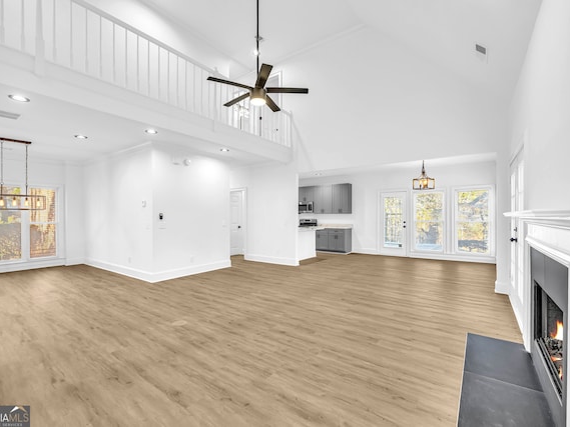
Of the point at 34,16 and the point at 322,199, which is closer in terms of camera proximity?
the point at 34,16

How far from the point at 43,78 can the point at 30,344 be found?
2.75 metres

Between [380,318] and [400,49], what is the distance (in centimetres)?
518

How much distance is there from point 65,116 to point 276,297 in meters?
3.80

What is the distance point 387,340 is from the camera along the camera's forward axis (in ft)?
9.03

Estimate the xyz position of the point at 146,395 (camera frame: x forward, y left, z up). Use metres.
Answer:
(1.95, 0.95, -1.26)

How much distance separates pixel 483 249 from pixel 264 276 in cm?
568

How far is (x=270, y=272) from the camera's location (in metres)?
6.11

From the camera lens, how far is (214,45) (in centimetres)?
708

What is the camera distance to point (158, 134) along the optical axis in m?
4.69

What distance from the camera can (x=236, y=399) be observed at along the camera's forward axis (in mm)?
1906

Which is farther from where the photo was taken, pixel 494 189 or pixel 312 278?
pixel 494 189

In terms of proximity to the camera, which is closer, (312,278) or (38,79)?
(38,79)

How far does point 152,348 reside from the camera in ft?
8.67

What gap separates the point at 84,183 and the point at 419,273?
322 inches

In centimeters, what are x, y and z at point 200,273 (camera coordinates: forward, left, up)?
(598, 177, -127)

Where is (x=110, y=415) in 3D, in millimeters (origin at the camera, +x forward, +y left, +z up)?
(1755, 1078, -1254)

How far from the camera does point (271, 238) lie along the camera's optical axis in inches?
288

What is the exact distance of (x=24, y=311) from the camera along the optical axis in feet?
12.0

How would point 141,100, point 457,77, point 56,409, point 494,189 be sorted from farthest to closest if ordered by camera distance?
point 494,189 → point 457,77 → point 141,100 → point 56,409

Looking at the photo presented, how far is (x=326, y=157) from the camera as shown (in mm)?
6562

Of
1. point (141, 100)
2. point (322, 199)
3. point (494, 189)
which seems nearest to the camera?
point (141, 100)

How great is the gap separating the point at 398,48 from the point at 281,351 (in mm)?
5939
